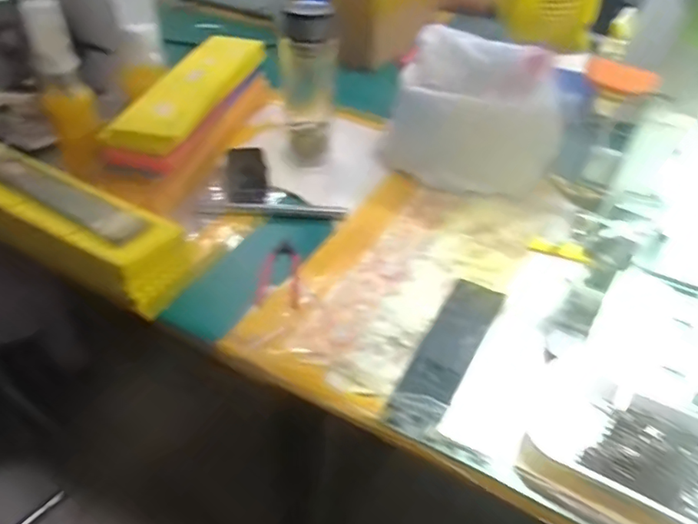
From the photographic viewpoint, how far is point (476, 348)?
1.632 ft

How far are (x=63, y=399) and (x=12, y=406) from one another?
18.9cm

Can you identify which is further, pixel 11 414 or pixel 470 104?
pixel 11 414

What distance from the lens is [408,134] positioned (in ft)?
2.280

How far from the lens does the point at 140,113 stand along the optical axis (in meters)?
0.650

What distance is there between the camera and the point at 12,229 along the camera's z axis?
0.621 metres

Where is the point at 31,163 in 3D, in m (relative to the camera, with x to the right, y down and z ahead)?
(-0.381, -0.118, 0.641)

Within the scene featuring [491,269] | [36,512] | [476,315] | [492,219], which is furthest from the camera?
[36,512]

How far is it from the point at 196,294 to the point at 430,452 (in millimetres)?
291

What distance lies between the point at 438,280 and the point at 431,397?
0.154 meters

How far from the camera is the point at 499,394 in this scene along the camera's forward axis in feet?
1.503

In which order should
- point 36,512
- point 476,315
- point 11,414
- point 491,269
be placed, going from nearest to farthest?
1. point 476,315
2. point 491,269
3. point 11,414
4. point 36,512

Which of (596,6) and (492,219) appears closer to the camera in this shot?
(492,219)

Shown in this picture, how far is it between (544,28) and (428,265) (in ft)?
2.346

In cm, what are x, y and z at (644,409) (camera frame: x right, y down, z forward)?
(24.2, 12.0, 43.4)

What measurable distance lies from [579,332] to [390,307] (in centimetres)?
17.7

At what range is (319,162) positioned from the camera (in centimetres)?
73.7

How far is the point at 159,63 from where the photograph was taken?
2.792 ft

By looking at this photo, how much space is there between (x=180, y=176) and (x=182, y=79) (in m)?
0.145

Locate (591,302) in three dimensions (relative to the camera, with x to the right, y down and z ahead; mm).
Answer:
(221, 37, 480)

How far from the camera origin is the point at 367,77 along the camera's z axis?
3.554 ft

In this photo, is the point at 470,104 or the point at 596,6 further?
the point at 596,6

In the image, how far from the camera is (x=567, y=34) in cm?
102.4
